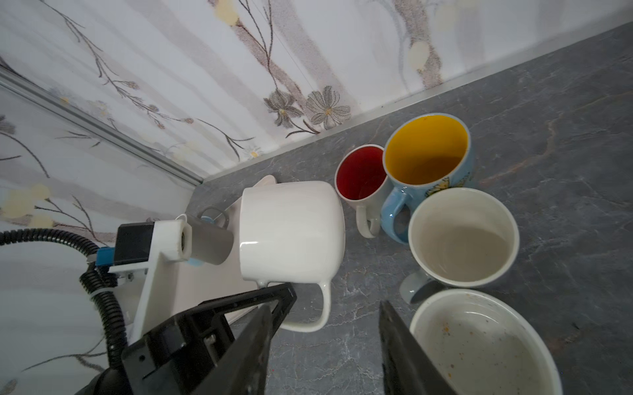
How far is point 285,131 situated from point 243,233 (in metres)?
0.45

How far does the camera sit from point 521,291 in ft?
0.75

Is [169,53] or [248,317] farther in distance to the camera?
[169,53]

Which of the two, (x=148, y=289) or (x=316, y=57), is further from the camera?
(x=316, y=57)

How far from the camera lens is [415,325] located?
7.38 inches

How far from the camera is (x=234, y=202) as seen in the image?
24.16 inches

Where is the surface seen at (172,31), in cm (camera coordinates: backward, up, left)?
(-41.4, 27.6, 28.1)

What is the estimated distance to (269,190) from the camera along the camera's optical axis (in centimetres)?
18.4

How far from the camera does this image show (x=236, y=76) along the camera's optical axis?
47.5 cm

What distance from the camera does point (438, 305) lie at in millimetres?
190

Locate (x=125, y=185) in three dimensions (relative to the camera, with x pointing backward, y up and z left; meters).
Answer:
(-0.677, 0.013, 0.602)

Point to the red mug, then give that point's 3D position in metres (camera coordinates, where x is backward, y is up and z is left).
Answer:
[360,174], at (-0.348, 0.022, -0.056)

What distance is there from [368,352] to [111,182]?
797 mm

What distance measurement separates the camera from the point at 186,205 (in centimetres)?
81.1

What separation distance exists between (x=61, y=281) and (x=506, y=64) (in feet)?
3.38

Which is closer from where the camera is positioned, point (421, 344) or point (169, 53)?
point (421, 344)

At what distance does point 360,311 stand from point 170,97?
60.6 centimetres

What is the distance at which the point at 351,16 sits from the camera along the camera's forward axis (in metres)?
0.36
